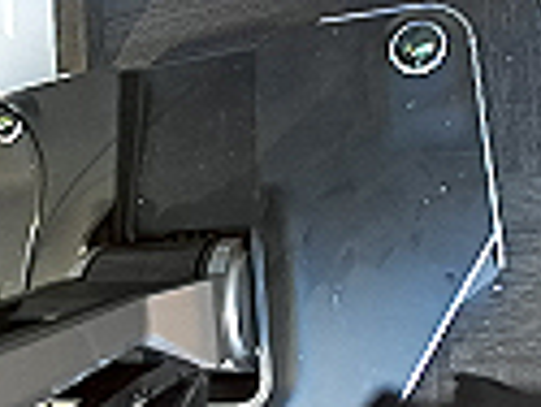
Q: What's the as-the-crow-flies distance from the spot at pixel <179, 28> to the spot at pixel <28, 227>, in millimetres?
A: 483 mm
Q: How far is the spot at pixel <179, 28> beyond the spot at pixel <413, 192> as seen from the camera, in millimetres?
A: 376 mm
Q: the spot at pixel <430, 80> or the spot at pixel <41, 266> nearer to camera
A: The spot at pixel <430, 80>
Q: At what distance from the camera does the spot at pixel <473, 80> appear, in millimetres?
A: 380 mm
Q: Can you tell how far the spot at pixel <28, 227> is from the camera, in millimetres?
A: 504 mm
